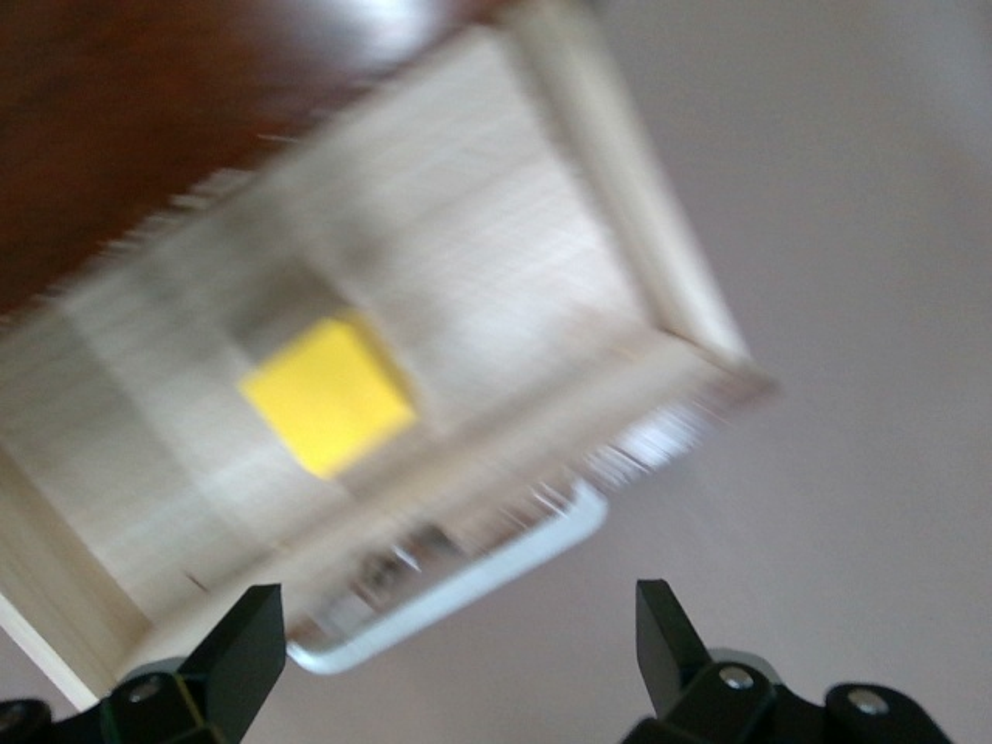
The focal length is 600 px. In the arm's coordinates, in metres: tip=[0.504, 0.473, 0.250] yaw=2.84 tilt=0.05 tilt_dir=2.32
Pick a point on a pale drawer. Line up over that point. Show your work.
Pale drawer: at (513, 233)
Where the gripper would land: (463, 472)
Error right in the image ≈ 0.025 m
Error up in the image ≈ 0.108 m
Image right, in the arm's axes = (cos(yaw), sin(yaw)) = (cos(2.84), sin(2.84)) = (-0.955, 0.297)
Image up, in the arm's axes = (-sin(yaw), cos(yaw)) = (-0.297, -0.955)
Move = error right × image right + error up × image up = 0.025 × (-0.955, 0.297) + 0.108 × (-0.297, -0.955) = (-0.056, -0.096) m
New position = tip + move = (0.504, 0.473) + (-0.056, -0.096) = (0.448, 0.377) m
Length of the move = √((-0.056)² + (-0.096)²) = 0.111 m
Already lined up (within 0.02 m)? 0.111 ≥ 0.02, so no
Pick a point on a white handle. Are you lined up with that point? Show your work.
White handle: at (465, 574)
Where the gripper would land: (463, 472)
Error right in the image ≈ 0.000 m
Error up in the image ≈ -0.050 m
Image right, in the arm's axes = (cos(yaw), sin(yaw)) = (cos(2.84), sin(2.84)) = (-0.955, 0.297)
Image up, in the arm's axes = (-sin(yaw), cos(yaw)) = (-0.297, -0.955)
Move = error right × image right + error up × image up = 0.000 × (-0.955, 0.297) + (-0.050) × (-0.297, -0.955) = (0.015, 0.048) m
New position = tip + move = (0.504, 0.473) + (0.015, 0.048) = (0.519, 0.521) m
Length of the move = √(0.015² + 0.048²) = 0.050 m
Lined up (within 0.02 m)? 0.050 ≥ 0.02, so no
